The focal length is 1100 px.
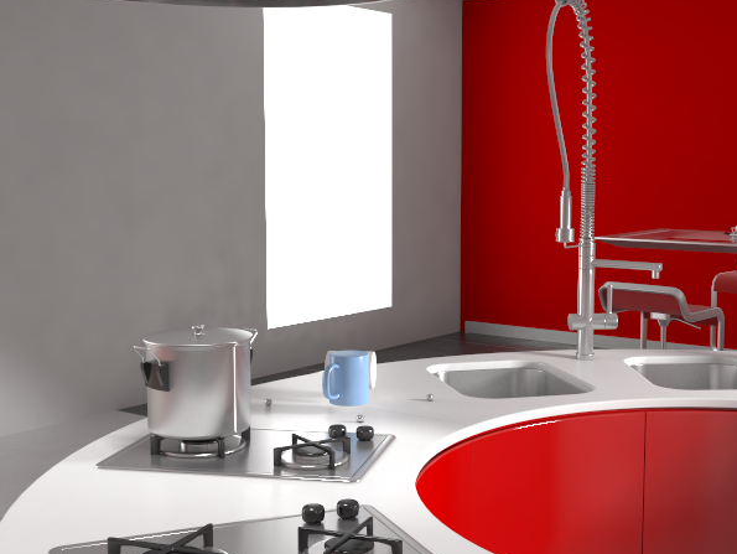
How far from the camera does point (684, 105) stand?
7440mm

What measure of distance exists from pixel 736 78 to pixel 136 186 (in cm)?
396

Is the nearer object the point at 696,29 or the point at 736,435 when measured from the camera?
the point at 736,435

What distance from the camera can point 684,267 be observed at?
7544mm

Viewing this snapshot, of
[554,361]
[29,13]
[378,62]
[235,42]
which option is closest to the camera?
[554,361]

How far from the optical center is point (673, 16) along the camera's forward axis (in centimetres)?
744

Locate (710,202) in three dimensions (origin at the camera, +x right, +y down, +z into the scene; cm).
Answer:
(234, -51, 738)

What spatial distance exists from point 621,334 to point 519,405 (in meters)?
5.81

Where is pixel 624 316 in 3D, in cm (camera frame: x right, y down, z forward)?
(186, 29, 786)

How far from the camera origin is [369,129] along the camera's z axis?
26.3 feet

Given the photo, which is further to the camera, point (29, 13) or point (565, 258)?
point (565, 258)

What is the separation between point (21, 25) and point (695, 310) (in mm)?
3513

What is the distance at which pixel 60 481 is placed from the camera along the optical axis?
70.4 inches

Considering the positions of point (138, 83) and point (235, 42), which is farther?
point (235, 42)

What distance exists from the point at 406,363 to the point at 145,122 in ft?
12.5

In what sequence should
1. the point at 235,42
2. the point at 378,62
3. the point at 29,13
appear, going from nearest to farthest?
the point at 29,13, the point at 235,42, the point at 378,62

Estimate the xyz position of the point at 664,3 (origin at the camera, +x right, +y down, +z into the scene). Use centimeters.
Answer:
(204, -189, 747)

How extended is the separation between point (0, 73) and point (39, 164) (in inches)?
18.9

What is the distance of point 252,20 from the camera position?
674 centimetres

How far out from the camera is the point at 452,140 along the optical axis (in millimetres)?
8518

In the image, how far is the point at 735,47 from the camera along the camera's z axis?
719cm

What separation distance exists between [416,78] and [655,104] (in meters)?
1.75

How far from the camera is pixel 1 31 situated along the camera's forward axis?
17.8 feet
